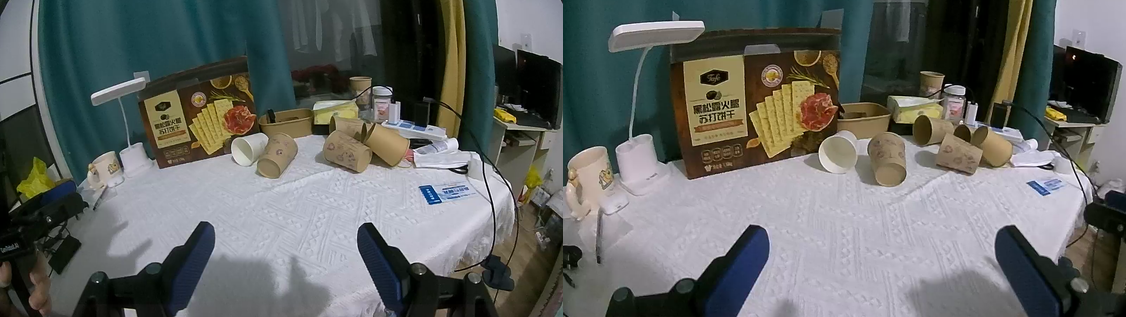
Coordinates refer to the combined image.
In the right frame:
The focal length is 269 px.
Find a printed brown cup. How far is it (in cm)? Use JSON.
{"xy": [887, 159], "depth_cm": 45.4}
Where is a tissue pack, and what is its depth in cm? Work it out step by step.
Location: (915, 109)
Edges: (888, 110), (942, 111)
Size in pixels = √((942 − 888)² + (111 − 110)²) = 54 px
Real size ≈ 14.0 cm
Depth = focal length × real size / size in pixels = 269 × 14.0 / 54 = 69.7 cm
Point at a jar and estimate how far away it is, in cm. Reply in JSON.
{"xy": [955, 102], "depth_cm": 77.1}
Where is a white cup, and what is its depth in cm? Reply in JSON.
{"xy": [838, 152], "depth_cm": 49.5}
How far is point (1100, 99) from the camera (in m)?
1.345
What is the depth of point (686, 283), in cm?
6.4
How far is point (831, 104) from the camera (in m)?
0.546
